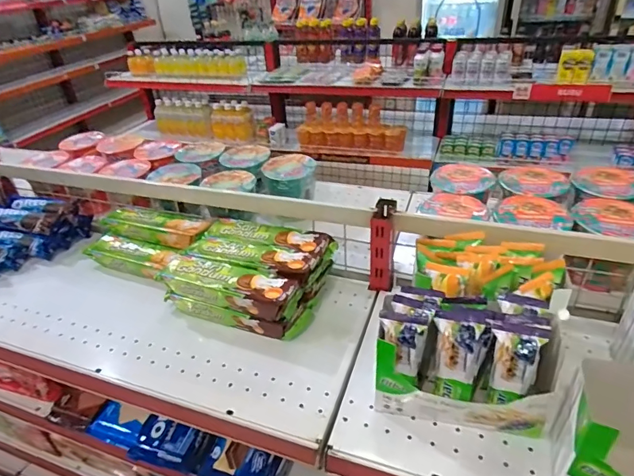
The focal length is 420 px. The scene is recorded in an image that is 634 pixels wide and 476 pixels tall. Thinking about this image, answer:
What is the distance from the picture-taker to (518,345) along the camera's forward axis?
0.411 meters

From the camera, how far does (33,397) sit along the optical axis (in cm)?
76.9

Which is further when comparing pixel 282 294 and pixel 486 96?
pixel 486 96

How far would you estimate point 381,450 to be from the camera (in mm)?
463

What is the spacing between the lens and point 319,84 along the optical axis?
1892 millimetres

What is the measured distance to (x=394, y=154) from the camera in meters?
1.898

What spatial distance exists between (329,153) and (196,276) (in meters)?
1.381

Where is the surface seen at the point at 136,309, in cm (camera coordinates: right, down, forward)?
(-29.3, 11.6, 67.7)

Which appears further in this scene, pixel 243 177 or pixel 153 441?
pixel 243 177

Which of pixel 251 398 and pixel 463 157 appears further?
pixel 463 157

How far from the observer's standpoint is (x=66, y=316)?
0.667m

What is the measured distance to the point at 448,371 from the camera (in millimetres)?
442

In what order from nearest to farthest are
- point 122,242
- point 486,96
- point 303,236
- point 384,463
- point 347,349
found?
1. point 384,463
2. point 347,349
3. point 303,236
4. point 122,242
5. point 486,96

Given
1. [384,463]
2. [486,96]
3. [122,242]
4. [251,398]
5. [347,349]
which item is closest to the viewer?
[384,463]

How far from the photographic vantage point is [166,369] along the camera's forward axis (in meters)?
0.577

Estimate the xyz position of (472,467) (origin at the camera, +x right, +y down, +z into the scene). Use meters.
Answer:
(0.164, 0.241, 0.442)

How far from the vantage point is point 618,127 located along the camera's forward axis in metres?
1.751

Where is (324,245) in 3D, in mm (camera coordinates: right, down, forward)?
(12, 12, 666)

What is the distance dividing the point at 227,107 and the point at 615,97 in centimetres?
159.9

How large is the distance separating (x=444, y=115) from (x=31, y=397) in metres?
1.844

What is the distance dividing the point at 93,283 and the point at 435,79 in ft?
4.839

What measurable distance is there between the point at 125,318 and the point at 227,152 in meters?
0.409

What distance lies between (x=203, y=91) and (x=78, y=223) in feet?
4.734
